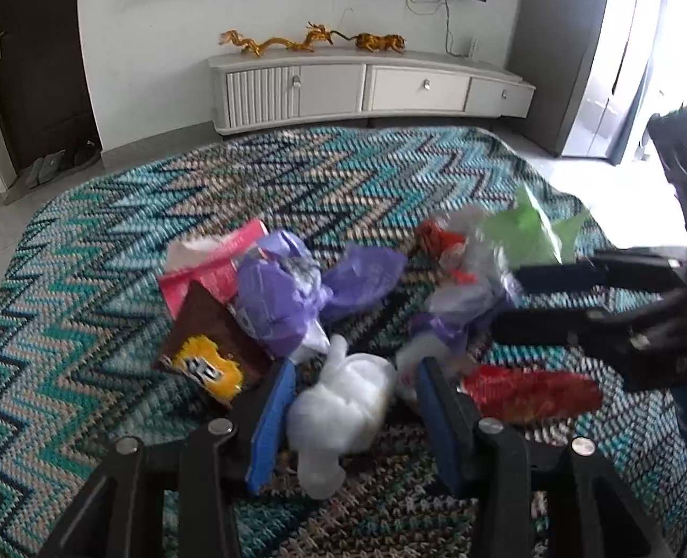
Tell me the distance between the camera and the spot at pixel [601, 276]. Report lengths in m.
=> 0.146
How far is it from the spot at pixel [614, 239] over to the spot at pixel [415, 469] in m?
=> 1.594
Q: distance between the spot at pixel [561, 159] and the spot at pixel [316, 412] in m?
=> 2.233
